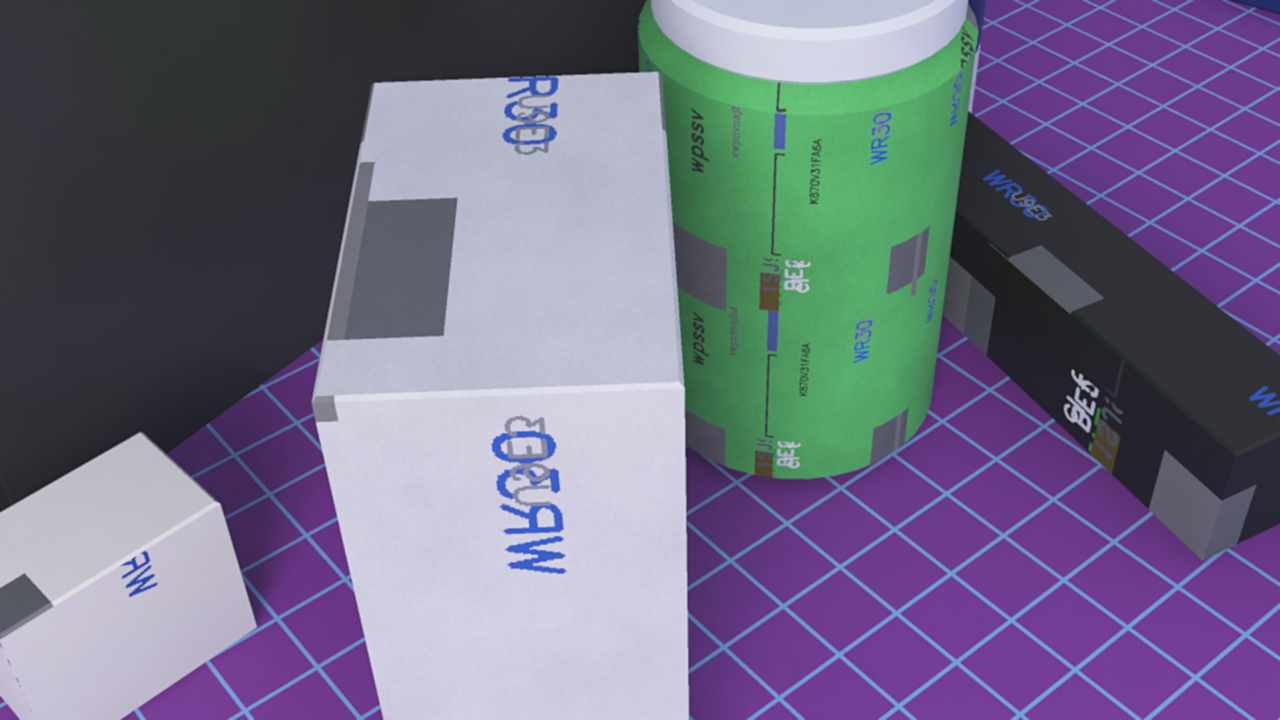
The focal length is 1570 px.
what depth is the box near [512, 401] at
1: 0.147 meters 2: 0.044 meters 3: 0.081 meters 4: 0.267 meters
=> 4
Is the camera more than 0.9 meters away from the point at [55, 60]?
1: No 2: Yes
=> 1
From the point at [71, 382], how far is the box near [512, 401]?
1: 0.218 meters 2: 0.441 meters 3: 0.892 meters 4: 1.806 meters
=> 1
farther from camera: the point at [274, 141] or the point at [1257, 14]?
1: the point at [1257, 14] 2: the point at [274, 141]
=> 1
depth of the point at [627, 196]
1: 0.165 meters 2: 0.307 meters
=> 2
